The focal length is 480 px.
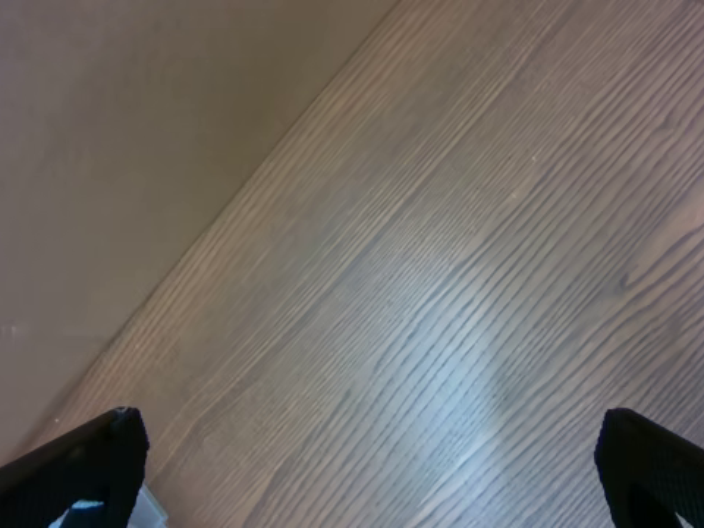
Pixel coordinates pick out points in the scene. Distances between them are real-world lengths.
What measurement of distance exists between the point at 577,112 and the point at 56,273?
0.523 meters

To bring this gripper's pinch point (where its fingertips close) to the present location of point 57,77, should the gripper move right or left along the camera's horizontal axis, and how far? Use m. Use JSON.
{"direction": "left", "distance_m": 0.211}

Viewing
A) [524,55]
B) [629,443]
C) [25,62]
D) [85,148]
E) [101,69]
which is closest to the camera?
[629,443]

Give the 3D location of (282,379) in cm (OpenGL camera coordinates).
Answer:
(-7.3, -12.0, -50.0)

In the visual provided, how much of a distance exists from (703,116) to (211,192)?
491 millimetres

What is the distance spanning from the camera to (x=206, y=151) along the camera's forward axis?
19.28 inches

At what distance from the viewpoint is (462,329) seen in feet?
1.480

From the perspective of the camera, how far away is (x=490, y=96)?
48.8cm

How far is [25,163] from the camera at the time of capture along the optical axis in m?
0.364

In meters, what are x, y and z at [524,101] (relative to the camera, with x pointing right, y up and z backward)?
(0.175, 0.164, -0.475)

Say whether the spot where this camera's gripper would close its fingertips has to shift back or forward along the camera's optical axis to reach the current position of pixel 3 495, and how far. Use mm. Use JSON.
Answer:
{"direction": "back", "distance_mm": 33}

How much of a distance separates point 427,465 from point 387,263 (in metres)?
0.196

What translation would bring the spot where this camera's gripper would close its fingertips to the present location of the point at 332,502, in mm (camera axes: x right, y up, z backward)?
(-21, -195, -364)

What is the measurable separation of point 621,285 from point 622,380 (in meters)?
0.083

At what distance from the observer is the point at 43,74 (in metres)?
0.332

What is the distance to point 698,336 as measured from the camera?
1.270 ft

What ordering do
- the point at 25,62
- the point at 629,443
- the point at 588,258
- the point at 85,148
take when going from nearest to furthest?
the point at 629,443 → the point at 25,62 → the point at 85,148 → the point at 588,258

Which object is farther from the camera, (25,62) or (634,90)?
(634,90)

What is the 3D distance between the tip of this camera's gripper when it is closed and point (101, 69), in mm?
371

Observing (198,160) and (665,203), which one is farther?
(198,160)

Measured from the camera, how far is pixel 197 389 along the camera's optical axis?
0.531 metres

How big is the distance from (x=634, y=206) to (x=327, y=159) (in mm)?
311

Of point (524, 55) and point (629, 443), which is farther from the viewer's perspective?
point (524, 55)

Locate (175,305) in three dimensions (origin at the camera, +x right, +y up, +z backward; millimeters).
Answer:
(-207, -49, -562)

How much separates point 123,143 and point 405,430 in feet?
1.189

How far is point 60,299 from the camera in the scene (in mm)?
479

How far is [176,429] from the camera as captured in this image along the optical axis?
1.736 ft
